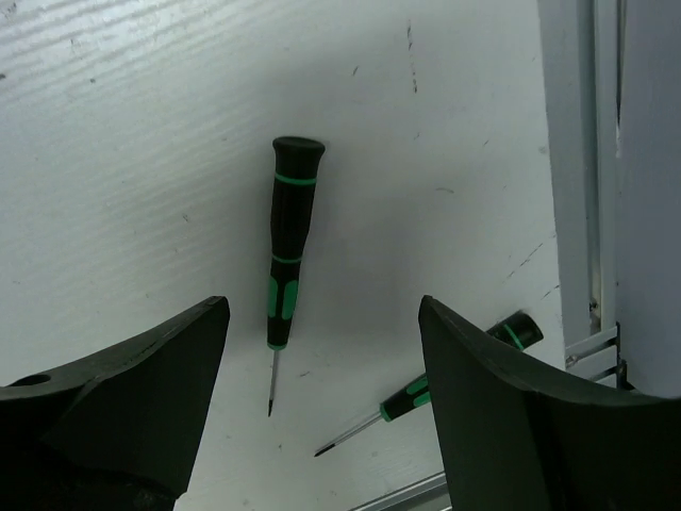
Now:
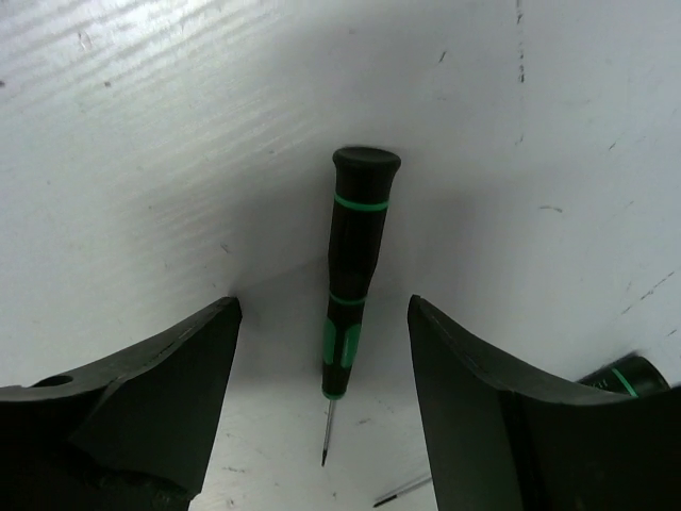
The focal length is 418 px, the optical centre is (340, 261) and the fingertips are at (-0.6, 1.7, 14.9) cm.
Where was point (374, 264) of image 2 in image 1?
[306, 229]
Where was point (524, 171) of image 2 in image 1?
[422, 160]
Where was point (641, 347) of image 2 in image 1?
[524, 306]
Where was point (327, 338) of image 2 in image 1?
[270, 294]
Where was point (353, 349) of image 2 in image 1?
[292, 303]
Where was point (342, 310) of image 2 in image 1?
[282, 268]
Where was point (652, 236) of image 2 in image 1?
[523, 214]
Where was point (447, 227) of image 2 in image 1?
[365, 203]
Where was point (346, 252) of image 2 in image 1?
[284, 218]
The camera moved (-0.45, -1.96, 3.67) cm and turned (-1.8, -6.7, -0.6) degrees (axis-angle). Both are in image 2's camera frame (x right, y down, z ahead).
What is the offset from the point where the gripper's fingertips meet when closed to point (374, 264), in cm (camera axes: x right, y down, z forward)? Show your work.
Same point in image 1: (306, 229)
Lens distortion: small
Corrected for the turn = (306, 229) rotated by (1.8, 6.7, 0.6) degrees = (355, 216)
Parallax in y = 216 - 264 = -48 px
Pixels from centre = 216 - 261 = -45 px
Depth = (focal length × move down - pixels from centre × move ahead) / parallax = (418 × (-1.96) - (-45) × 3.67) / (-48) = (-819.28 - (-165.15)) / (-48) = -654.13 / (-48) = 13.6 cm
Right of the camera = (x - centre x) × depth / focal length = (374 - 340) × 13.6 / 418 = 1.1 cm
Down from the camera = (y - centre y) × depth / focal length = (264 - 261) × 13.6 / 418 = 0.1 cm
From the fingertips = (right, down, depth) - fingertips = (1.1, 0.1, 13.6) - (-0.6, 1.7, 14.9) = (1.7, -1.6, -1.3) cm
Would closing now pinch that exact spot? no
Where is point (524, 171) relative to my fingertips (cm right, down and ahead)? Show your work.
Same point in image 1: (422, 160)
Lens distortion: small
Corrected for the turn = (422, 160) rotated by (1.8, 6.7, 0.6) degrees = (476, 144)
Parallax in x = 476 - 524 = -48 px
Pixels from centre = 476 - 340 = 136 px
Depth = (focal length × move right - pixels from centre × move ahead) / parallax = (418 × (-0.45) - 136 × 3.67) / (-48) = (-188.1 - 499.12) / (-48) = -687.22 / (-48) = 14.3 cm
Right of the camera = (x - centre x) × depth / focal length = (524 - 340) × 14.3 / 418 = 6.3 cm
Down from the camera = (y - centre y) × depth / focal length = (171 - 261) × 14.3 / 418 = -3.1 cm
From the fingertips = (right, down, depth) - fingertips = (6.3, -3.1, 14.3) - (-0.6, 1.7, 14.9) = (6.9, -4.8, -0.6) cm
Would closing now pinch that exact spot? no
